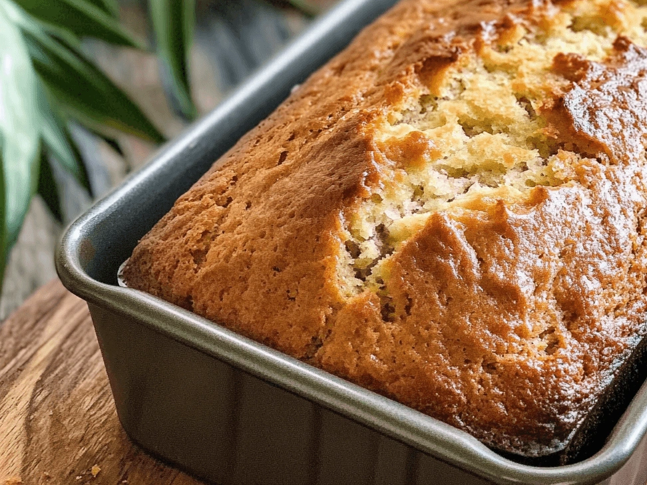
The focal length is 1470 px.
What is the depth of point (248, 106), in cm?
37.3
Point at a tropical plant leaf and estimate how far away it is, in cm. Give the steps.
Position in the image: (85, 88)
Edges: (21, 29), (159, 142)
Size in pixels = sqrt((159 - 21)^2 + (142 - 29)^2) = 178 px
True size ≈ 5.1 cm
Distance = focal length * true size / size in pixels = 1470 * 5.1 / 178 = 42.1 cm
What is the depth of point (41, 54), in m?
0.41
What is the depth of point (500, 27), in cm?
36.5
